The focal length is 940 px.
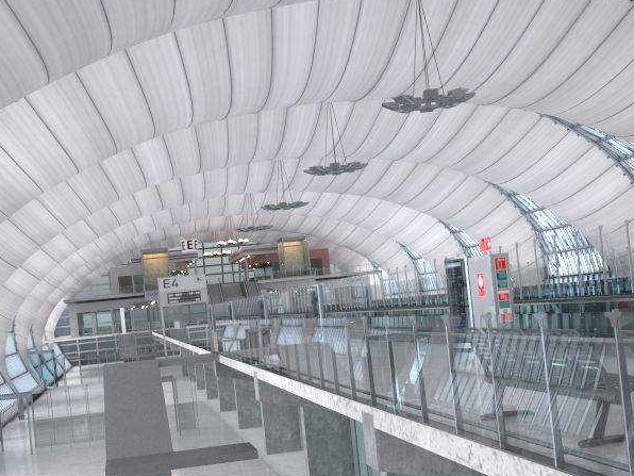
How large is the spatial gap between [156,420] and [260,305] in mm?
18587

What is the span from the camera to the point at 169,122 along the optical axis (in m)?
46.4

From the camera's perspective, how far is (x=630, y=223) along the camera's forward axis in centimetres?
1699

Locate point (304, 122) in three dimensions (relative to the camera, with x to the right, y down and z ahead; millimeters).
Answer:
(-816, -7521, 62418)

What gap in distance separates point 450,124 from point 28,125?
32110 mm

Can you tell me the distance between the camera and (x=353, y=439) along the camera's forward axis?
3123 cm

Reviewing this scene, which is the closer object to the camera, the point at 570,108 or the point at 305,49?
the point at 305,49

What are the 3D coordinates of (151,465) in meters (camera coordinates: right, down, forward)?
(-3.88, 5.34, 21.80)

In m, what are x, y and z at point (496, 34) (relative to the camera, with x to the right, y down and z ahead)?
(8.42, -9.53, 45.12)

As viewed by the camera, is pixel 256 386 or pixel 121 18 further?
pixel 121 18

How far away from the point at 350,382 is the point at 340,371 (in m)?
0.51

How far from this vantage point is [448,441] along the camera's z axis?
28.0 ft

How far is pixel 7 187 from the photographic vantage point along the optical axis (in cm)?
4299

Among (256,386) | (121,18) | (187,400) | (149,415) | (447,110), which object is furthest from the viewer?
(447,110)

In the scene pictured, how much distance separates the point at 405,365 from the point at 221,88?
36388mm

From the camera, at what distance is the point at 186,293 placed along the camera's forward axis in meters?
30.6

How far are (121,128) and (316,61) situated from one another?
9645 mm

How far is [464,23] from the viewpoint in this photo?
44.2 meters

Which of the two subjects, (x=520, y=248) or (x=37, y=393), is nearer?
(x=520, y=248)

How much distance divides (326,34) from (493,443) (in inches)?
1466

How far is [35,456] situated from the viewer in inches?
1839

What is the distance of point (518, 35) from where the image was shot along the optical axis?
45.3 metres

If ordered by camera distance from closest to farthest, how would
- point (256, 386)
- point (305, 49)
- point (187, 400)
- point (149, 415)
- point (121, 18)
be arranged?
1. point (256, 386)
2. point (149, 415)
3. point (121, 18)
4. point (305, 49)
5. point (187, 400)
